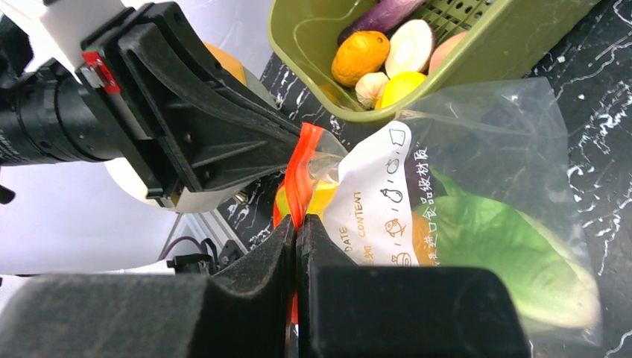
For this image, determine the depth of the zipper seen at 302,171. Report lengths in m. A rough figure will do. 0.15 m
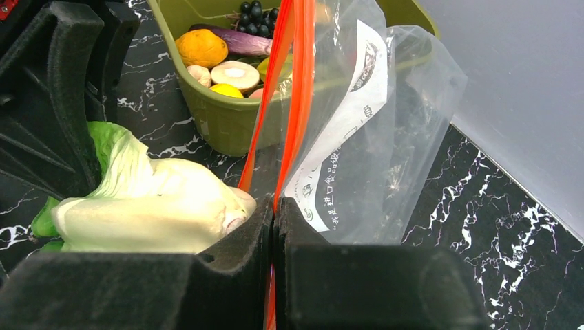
For this image, determine the depth of the spot at 240,122. Report lengths in m. A rough figure will do. 0.36 m
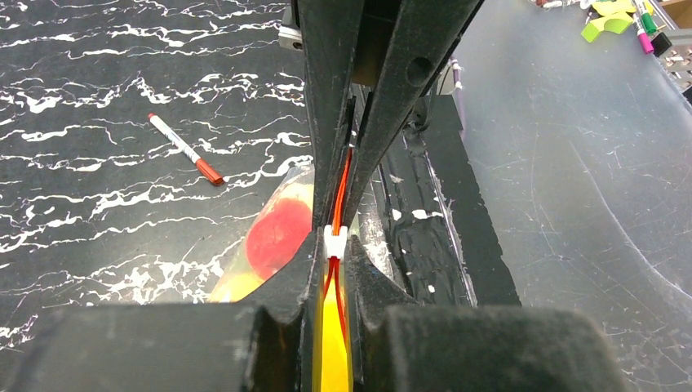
For this image, determine the depth of the tabletop seen at 98,205. Report lengths in m. A rough figure will do. 0.41 m
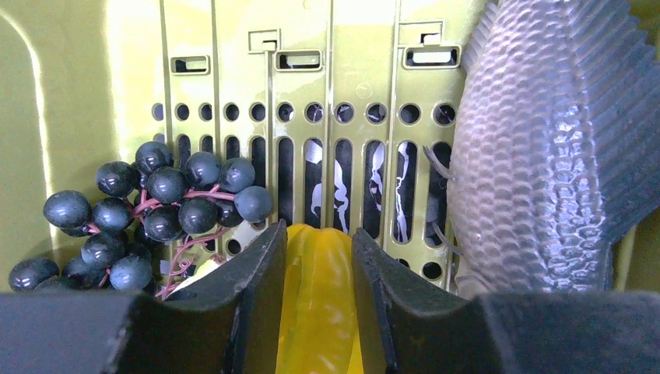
For this image, determine the depth of the dark grapes seen at 156,206. Report lengths in m. A rough figure will do. 0.18 m
